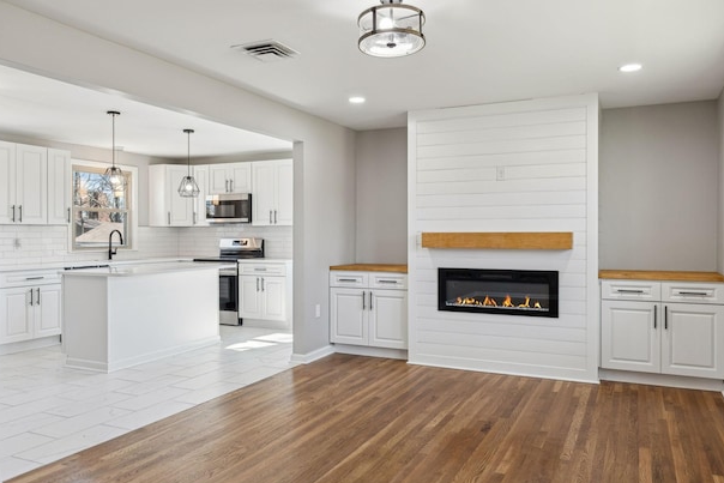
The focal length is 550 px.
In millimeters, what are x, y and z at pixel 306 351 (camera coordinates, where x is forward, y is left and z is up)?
(5547, 555, -1099)

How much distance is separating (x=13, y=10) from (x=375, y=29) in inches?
74.3

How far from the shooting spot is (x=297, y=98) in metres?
4.91

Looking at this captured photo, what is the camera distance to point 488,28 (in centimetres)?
325

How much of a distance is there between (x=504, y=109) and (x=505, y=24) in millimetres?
1898

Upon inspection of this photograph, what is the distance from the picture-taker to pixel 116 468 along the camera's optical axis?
120 inches

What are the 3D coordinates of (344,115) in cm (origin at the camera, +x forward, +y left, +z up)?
(562, 18, 128)

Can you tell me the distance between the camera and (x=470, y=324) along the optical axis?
523cm

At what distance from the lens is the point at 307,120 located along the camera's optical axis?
5515 millimetres

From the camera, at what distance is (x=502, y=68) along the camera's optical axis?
159 inches

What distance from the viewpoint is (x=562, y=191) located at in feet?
15.9

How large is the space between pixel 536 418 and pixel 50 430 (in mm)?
3224

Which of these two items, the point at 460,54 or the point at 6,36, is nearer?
the point at 6,36

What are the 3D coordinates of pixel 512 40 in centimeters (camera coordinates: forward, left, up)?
(346, -94, 126)

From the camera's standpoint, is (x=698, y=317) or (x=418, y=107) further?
(x=418, y=107)

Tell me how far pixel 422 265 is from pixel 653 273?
2.03 m

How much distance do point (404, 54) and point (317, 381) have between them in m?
2.94

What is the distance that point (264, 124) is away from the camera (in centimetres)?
486

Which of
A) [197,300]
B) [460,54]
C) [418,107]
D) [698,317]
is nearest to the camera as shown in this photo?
[460,54]

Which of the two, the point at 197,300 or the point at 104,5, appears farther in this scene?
the point at 197,300

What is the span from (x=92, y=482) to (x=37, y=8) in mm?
2492

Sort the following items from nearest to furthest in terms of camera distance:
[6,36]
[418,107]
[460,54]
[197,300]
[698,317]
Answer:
[6,36] → [460,54] → [698,317] → [418,107] → [197,300]

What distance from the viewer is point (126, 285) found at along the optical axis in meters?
5.31
